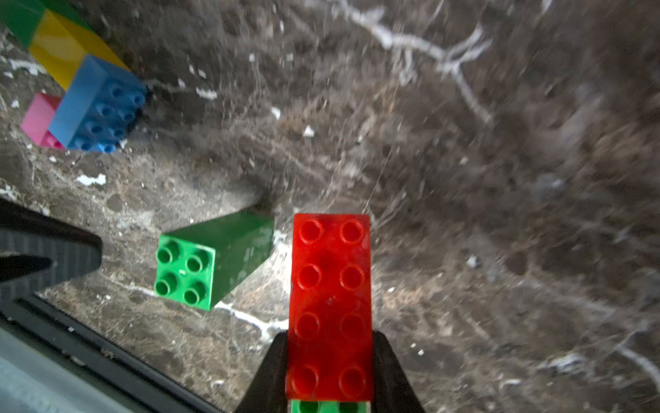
To drag the green brick located at (x=209, y=254) away from the glossy red brick located at (x=331, y=346), should I pull it rightward in the picture? No.
If the glossy red brick located at (x=331, y=346) rolls and bumps the joined blue brick located at (x=101, y=102), does the joined blue brick located at (x=101, y=102) get pushed right or left as the camera sees it? Left.
If this photo were rotated 180 degrees, which would then sit nearer the top edge, the glossy red brick located at (x=331, y=346) or the green brick located at (x=209, y=254)? The glossy red brick.
If the photo is trimmed a little at a time from the top, which of the glossy red brick located at (x=331, y=346) or the joined blue brick located at (x=101, y=102) gets cut off first? The joined blue brick.
In a list sorted by decreasing x-coordinate, would an object exactly at the image centre come after or before the green brick located at (x=209, y=254)? Before.
Which statement about distance from the camera is false: the joined blue brick located at (x=101, y=102) is nearer or the glossy red brick located at (x=331, y=346) is nearer? The joined blue brick is nearer.
